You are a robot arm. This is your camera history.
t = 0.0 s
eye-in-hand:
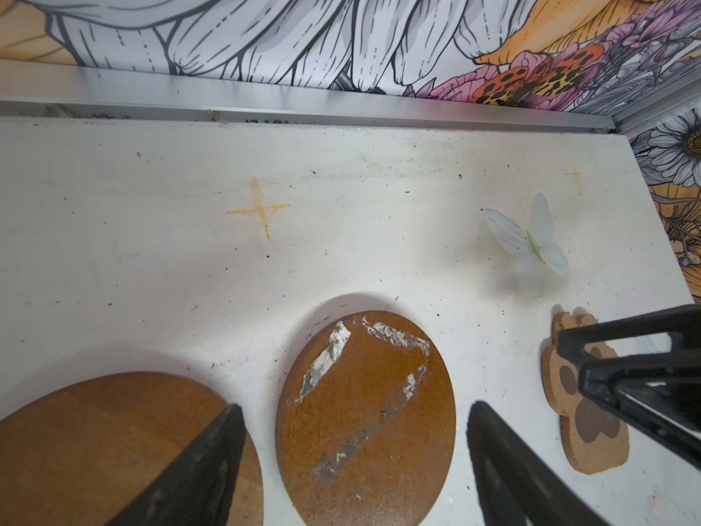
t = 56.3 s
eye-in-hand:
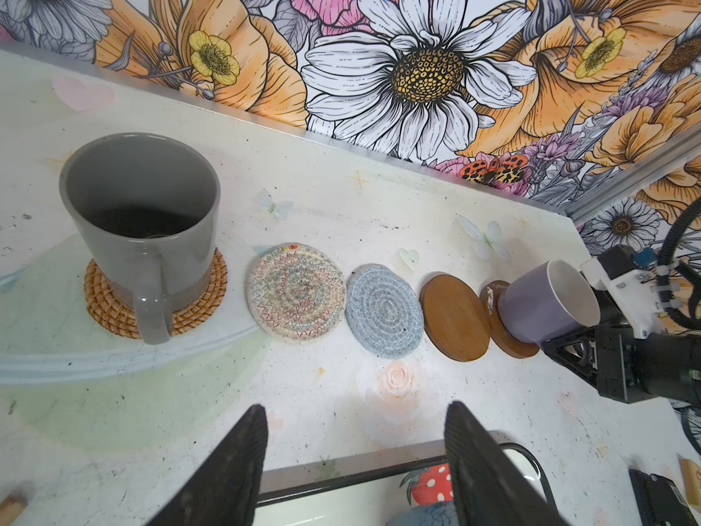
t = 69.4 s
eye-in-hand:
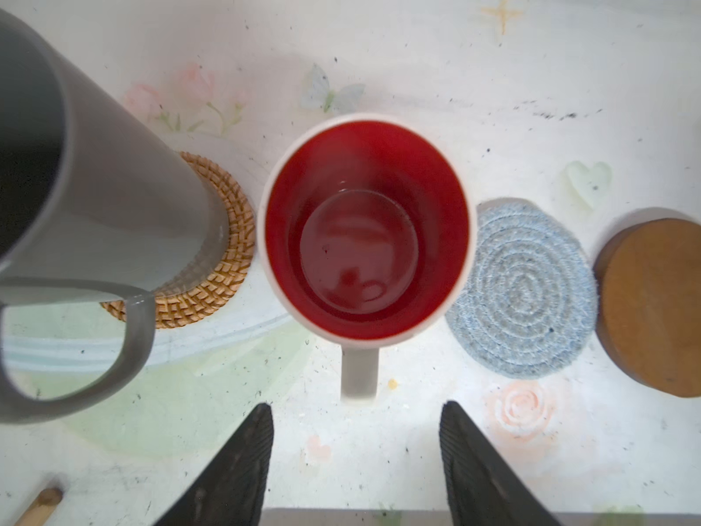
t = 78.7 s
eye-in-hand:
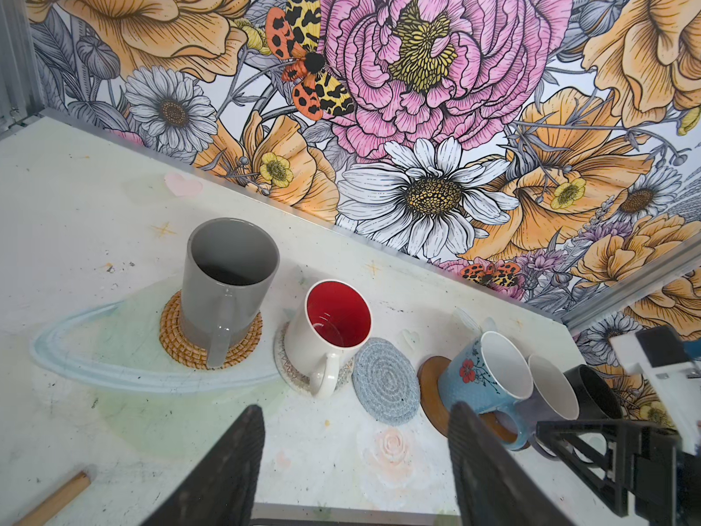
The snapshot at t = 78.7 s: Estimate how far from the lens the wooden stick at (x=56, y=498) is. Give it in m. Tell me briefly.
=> 0.220 m from the camera.
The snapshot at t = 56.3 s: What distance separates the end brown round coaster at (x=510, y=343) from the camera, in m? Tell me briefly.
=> Estimated at 0.411 m.
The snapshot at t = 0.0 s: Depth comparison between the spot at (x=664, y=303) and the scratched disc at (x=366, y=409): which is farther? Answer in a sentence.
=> The spot at (x=664, y=303) is the more distant one.
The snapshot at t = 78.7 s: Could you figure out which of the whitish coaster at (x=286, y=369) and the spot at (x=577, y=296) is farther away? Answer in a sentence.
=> I'd go with the spot at (x=577, y=296).
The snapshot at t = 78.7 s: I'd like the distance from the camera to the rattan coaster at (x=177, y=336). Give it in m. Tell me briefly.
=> Around 0.323 m.
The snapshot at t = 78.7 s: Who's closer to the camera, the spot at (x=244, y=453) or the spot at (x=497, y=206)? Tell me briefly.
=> the spot at (x=244, y=453)
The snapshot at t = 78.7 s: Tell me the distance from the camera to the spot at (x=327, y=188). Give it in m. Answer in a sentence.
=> The depth is 0.544 m.
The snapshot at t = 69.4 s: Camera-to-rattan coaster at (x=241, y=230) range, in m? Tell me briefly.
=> Maybe 0.194 m.
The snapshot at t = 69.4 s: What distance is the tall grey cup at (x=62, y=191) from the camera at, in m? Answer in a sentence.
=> The camera is 0.078 m from the tall grey cup at (x=62, y=191).
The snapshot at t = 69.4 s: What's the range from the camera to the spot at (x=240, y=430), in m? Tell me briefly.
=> 0.082 m or so.
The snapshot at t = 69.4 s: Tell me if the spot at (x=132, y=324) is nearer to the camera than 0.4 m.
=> Yes
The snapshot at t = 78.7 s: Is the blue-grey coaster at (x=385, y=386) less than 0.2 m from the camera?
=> No
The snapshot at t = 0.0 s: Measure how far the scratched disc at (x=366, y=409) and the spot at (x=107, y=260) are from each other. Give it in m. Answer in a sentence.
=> That's roughly 0.144 m.
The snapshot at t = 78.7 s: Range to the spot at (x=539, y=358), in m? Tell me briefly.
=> About 0.445 m from the camera.
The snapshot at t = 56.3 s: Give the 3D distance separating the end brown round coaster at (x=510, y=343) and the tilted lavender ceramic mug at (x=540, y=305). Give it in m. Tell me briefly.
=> 0.074 m
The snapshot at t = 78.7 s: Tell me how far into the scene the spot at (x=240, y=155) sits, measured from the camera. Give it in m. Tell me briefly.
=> Maybe 0.506 m.
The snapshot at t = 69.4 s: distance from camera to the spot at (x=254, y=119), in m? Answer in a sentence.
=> I'd say 0.205 m.
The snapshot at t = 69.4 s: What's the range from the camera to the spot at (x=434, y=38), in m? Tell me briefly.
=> About 0.214 m from the camera.
